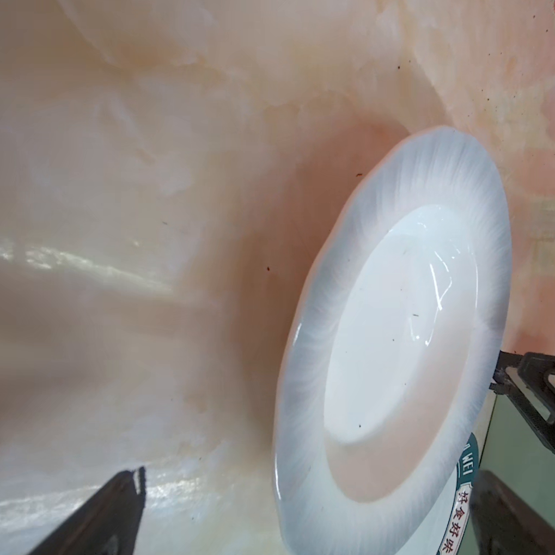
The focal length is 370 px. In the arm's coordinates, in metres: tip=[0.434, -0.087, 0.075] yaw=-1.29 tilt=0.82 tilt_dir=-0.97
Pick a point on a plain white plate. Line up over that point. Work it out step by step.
Plain white plate: pixel (394, 341)
Where the gripper would land: (189, 394)
Error right in the image ≈ 0.132 m
Error up in the image ≈ -0.018 m (measured parallel to the ground, though from here the point appears above the landing spot)
Image right, in the arm's axes = (cos(yaw), sin(yaw)) = (cos(-1.29), sin(-1.29)) = (0.277, -0.961)
Image up, in the arm's axes = (-sin(yaw), cos(yaw)) = (0.961, 0.277)
Move = error right × image right + error up × image up = 0.132 × (0.277, -0.961) + (-0.018) × (0.961, 0.277) = (0.019, -0.132) m
New position = tip + move = (0.434, -0.087) + (0.019, -0.132) = (0.453, -0.219) m
Distance to move = √(0.019² + (-0.132)²) = 0.133 m
Lined up before the move (within 0.02 m)? 0.133 ≥ 0.02, so no
